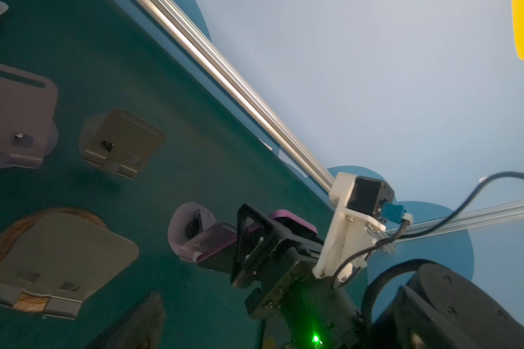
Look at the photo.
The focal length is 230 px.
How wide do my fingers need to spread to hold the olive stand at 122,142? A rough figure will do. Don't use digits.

One hundred one millimetres.

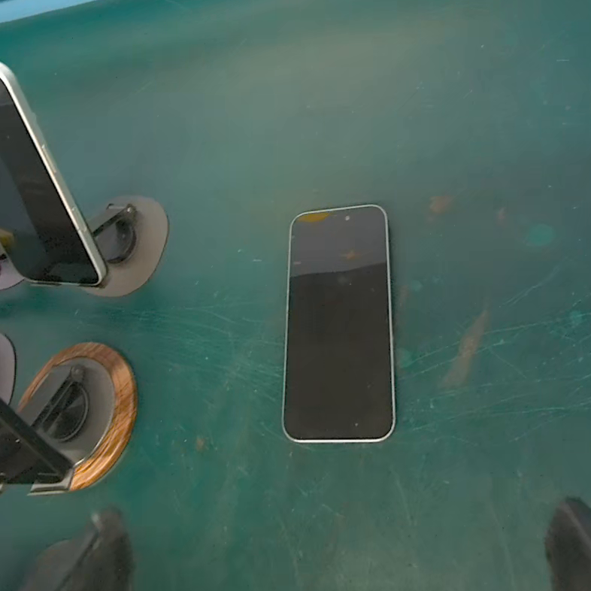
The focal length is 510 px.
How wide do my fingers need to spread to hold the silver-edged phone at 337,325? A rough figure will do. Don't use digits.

Seventy-one millimetres.

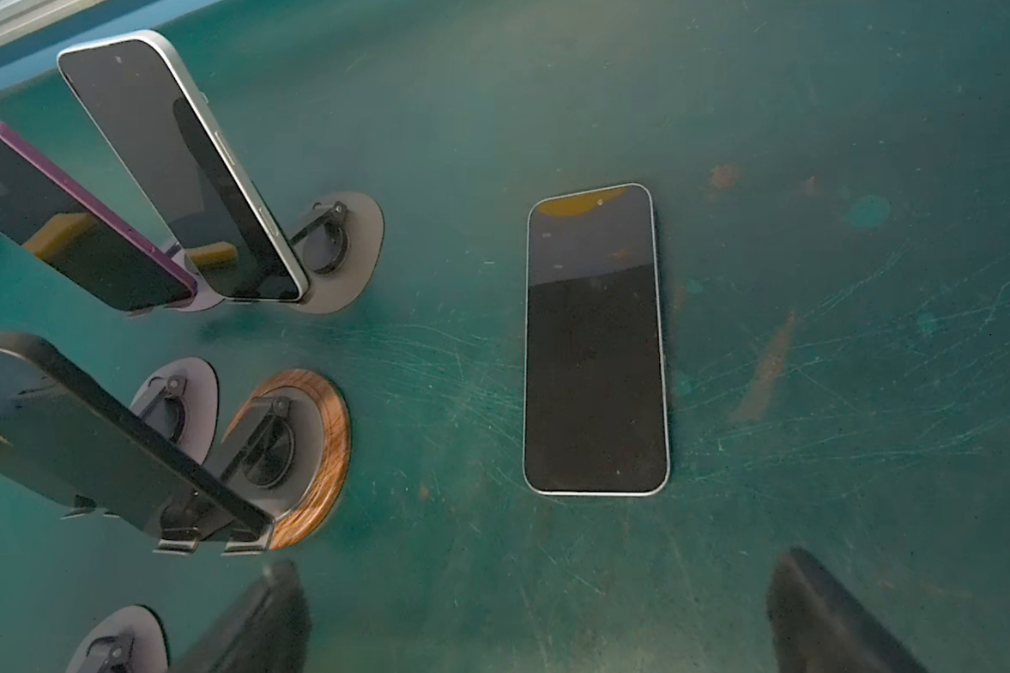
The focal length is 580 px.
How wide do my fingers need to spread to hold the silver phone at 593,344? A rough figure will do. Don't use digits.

Seventy millimetres.

